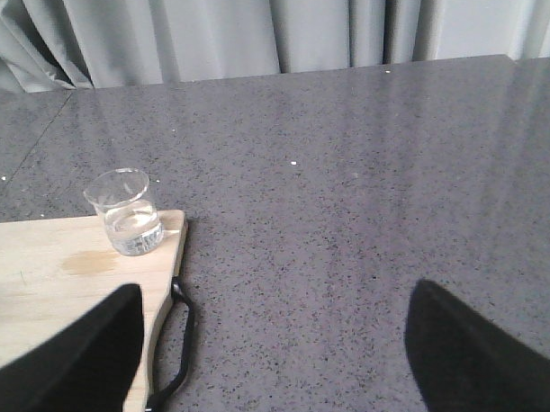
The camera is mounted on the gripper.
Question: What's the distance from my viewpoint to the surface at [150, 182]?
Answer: That's 49.2 centimetres.

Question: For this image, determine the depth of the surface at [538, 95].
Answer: Depth: 57.2 centimetres.

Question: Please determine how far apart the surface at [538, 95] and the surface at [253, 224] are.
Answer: Approximately 42.6 centimetres.

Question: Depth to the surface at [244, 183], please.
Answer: That's 47.5 centimetres.

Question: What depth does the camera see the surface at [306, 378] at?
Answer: It's roughly 30.3 centimetres from the lens.

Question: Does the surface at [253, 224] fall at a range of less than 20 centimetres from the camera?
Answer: No.

